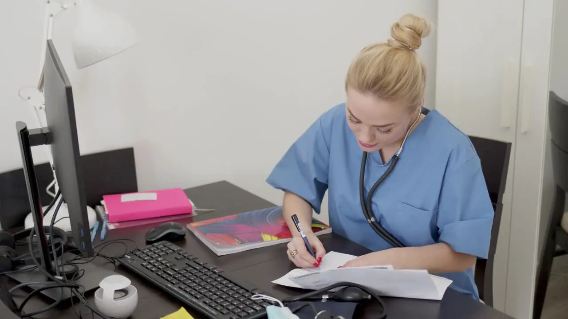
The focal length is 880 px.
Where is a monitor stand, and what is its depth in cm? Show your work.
Pixel: (40, 235)
Edge pixels: (20, 121), (67, 300)
Apparent size = sqrt((67 - 20)**2 + (300 - 121)**2) = 185 px
Real size ~ 30.5 cm
Depth = focal length * real size / apparent size = 880 * 30.5 / 185 = 145.1 cm
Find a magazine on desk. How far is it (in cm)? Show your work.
Pixel: (247, 231)
Edge pixels: (193, 233), (330, 227)
Apparent size = sqrt((330 - 193)**2 + (233 - 227)**2) = 137 px
Real size ~ 26.9 cm
Depth = focal length * real size / apparent size = 880 * 26.9 / 137 = 172.8 cm
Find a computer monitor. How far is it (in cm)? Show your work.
Pixel: (64, 176)
Edge pixels: (50, 40), (66, 301)
Apparent size = sqrt((66 - 50)**2 + (301 - 40)**2) = 261 px
Real size ~ 41.4 cm
Depth = focal length * real size / apparent size = 880 * 41.4 / 261 = 139.6 cm
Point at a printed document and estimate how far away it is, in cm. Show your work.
Pixel: (367, 278)
Edge pixels: (274, 280), (447, 285)
Apparent size = sqrt((447 - 274)**2 + (285 - 280)**2) = 173 px
Real size ~ 28.2 cm
Depth = focal length * real size / apparent size = 880 * 28.2 / 173 = 143.4 cm
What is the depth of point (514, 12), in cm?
210.9
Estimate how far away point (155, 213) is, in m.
1.839
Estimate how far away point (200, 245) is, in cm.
167.6
